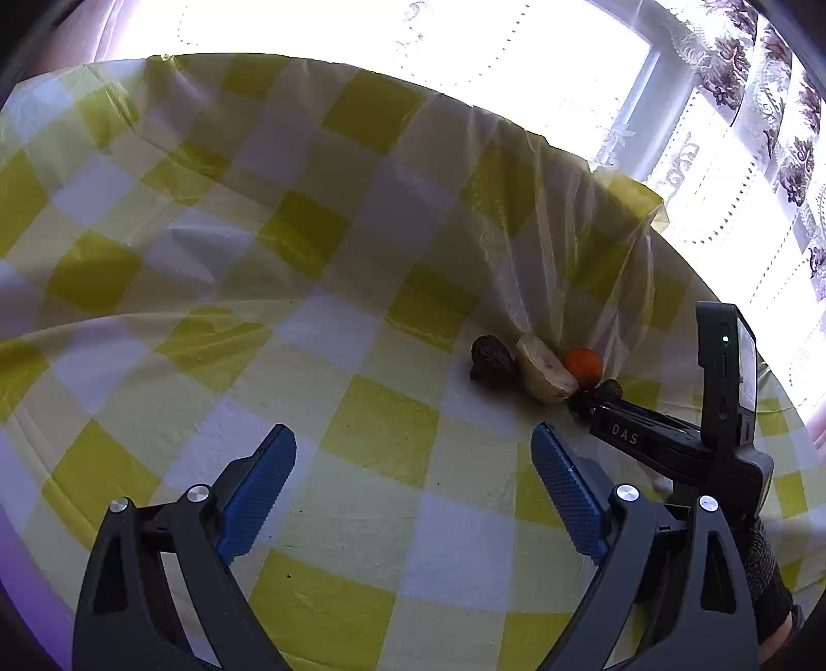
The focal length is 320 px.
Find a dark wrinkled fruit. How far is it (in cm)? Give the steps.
Position in the image: (494, 369)
Opposite edges: (493, 387), (496, 338)
Size in the image = √((496 - 493)² + (387 - 338)²) = 49 px
Actual size ≈ 3.5 cm
Depth = focal length × actual size / size in the image = 320 × 3.5 / 49 = 22.9 cm
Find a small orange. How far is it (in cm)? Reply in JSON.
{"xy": [583, 362], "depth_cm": 24.0}
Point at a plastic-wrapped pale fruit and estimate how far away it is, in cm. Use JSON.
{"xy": [546, 378], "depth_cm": 20.7}
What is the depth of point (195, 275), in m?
0.17
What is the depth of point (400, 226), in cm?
21.7
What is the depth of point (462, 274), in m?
0.23
